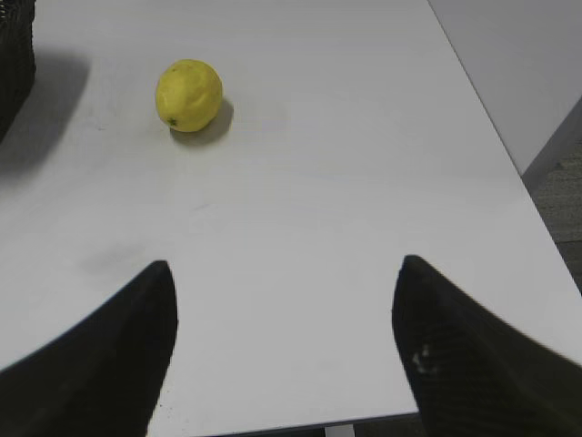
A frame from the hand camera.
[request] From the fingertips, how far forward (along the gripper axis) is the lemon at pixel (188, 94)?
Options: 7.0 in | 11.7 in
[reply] 11.7 in
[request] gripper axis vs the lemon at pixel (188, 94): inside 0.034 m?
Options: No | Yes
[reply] No
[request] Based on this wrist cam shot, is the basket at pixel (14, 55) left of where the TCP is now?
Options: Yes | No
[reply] Yes
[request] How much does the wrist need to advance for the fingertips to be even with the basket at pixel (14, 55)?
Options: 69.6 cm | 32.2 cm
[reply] 32.2 cm
